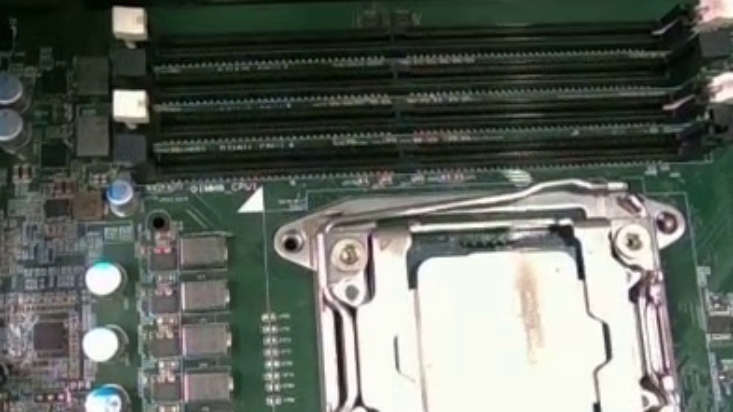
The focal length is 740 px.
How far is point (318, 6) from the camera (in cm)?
19.1
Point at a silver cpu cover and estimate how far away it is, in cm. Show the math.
Position in the image: (500, 375)
Endpoints: (325, 371), (671, 342)
Size in pixels = sqrt((671 - 325)**2 + (371 - 342)**2) = 347 px
Physical size ~ 8.2 cm
Distance from the camera = focal length * physical size / size in pixels = 740 * 8.2 / 347 = 17.5 cm
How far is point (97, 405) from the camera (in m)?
0.163
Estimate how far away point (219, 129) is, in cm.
18.1
